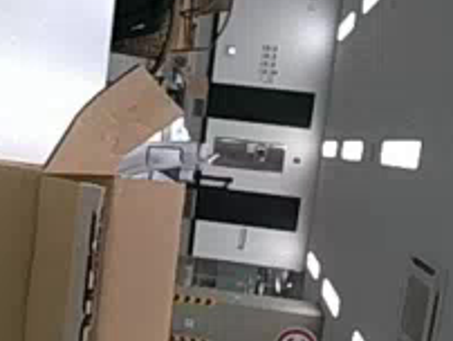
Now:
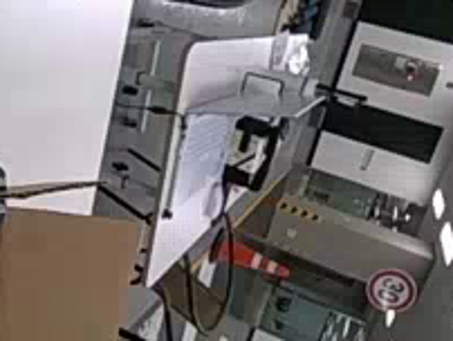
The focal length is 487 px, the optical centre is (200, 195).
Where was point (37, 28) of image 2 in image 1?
[65, 67]
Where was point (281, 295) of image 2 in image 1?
out of view
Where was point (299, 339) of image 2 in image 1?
out of view
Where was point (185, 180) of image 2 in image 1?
hidden
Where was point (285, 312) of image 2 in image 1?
out of view
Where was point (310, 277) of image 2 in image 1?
out of view
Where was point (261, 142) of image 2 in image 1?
hidden
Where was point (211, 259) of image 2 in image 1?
out of view
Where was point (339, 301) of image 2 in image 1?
out of view
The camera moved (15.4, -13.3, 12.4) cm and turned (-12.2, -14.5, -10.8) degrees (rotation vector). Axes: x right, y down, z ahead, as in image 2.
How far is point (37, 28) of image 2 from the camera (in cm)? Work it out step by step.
Same point in image 1: (65, 67)
Lens distortion: small
Corrected for the turn = (65, 67) rotated by (12.2, 14.5, 10.8) degrees = (223, -59)
Shift in x = 223 - 37 = 186 px
Pixels from centre = 223 - 200 = 23 px
Depth = (focal length * move right - pixels from centre * move ahead) / shift = (487 * 15.4 - 23 * 12.4) / 186 = (7499.8 - 285.2) / 186 = 7214.6 / 186 = 38.8 cm
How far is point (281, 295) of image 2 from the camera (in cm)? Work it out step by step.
Same point in image 1: out of view, so can't triangulate
Depth by eye ~ 1322.3 cm
